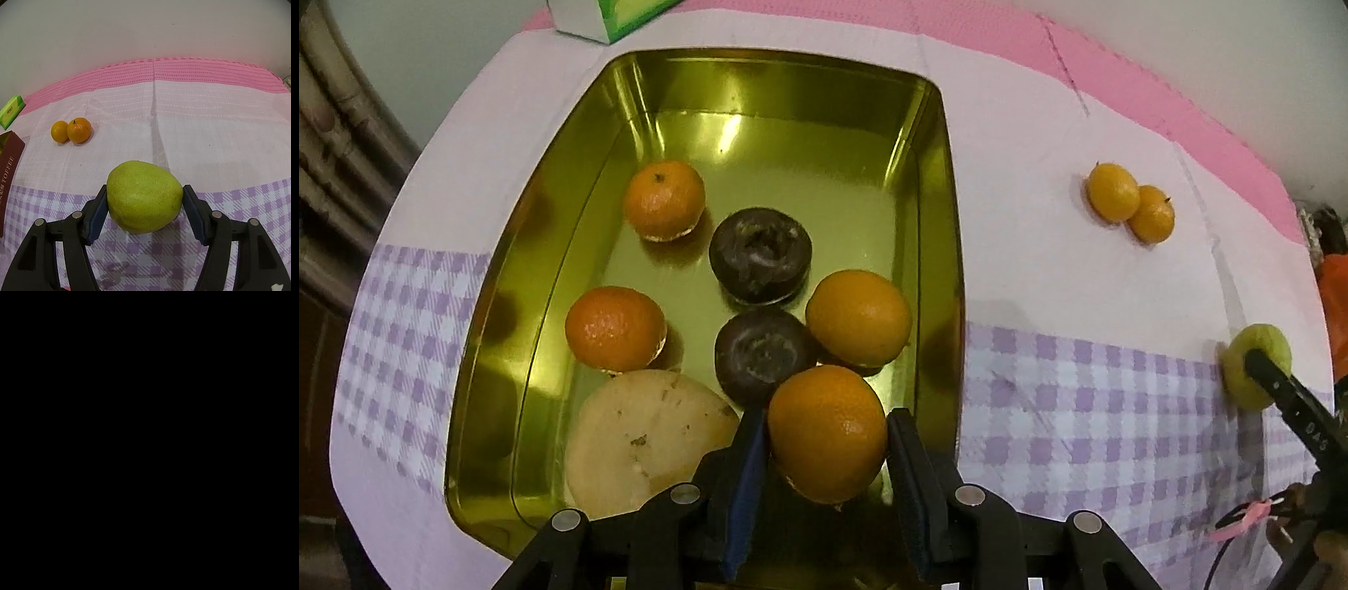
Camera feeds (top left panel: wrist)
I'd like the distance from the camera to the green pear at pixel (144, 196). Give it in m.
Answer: 0.088 m
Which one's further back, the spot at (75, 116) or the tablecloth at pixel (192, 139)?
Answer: the spot at (75, 116)
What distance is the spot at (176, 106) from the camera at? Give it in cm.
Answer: 22.1 cm
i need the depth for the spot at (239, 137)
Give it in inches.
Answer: 6.8 in
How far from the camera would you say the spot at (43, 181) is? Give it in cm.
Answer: 16.7 cm
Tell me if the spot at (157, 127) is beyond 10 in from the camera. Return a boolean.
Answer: false
